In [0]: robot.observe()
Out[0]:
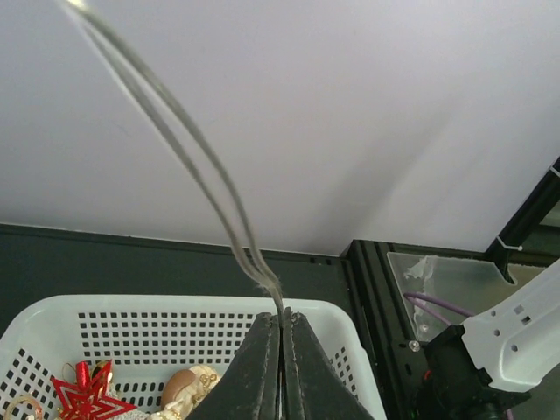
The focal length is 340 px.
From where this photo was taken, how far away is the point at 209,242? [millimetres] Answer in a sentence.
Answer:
The point at 209,242 is at a depth of 649 mm.
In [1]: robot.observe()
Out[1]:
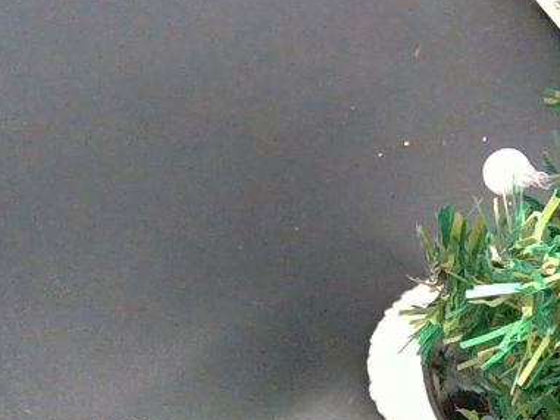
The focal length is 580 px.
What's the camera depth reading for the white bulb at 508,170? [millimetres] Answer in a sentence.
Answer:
From where the picture was taken, the white bulb at 508,170 is about 193 mm away.
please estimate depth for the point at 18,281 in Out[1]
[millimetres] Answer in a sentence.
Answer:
The range from the camera to the point at 18,281 in Out[1] is 260 mm.
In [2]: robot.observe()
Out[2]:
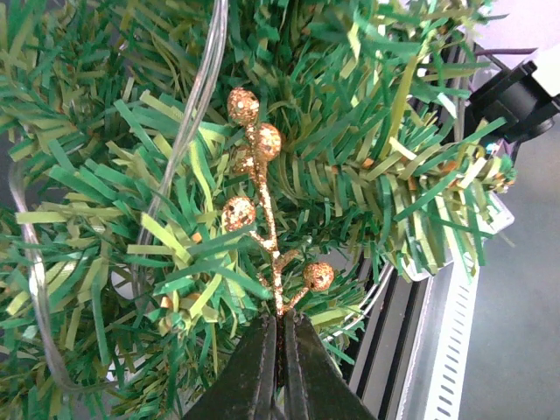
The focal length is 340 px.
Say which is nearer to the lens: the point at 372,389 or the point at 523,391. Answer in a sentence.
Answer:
Of the point at 372,389 and the point at 523,391, the lower depth value goes to the point at 372,389.
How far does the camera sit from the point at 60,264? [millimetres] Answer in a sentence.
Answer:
The distance between the lens and the point at 60,264 is 68 mm.
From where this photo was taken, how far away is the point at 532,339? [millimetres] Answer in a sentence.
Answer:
The point at 532,339 sits 428 mm from the camera.
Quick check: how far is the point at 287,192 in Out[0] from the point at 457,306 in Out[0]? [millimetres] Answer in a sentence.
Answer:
The direct distance between the point at 287,192 in Out[0] and the point at 457,306 in Out[0] works out to 338 mm.
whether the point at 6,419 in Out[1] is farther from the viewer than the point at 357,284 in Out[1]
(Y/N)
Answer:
N
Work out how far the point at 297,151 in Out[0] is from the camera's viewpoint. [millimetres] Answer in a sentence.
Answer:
The distance from the camera to the point at 297,151 in Out[0] is 532 mm.
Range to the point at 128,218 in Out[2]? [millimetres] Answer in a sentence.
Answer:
The range from the camera to the point at 128,218 in Out[2] is 71 mm.
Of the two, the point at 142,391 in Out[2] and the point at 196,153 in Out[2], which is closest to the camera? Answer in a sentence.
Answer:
Comparing the point at 142,391 in Out[2] with the point at 196,153 in Out[2], the nearer to the camera is the point at 196,153 in Out[2].
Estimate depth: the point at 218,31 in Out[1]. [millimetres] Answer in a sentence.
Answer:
The depth of the point at 218,31 in Out[1] is 332 mm.
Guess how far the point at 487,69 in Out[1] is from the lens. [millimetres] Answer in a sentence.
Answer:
The camera depth at the point at 487,69 in Out[1] is 388 mm.
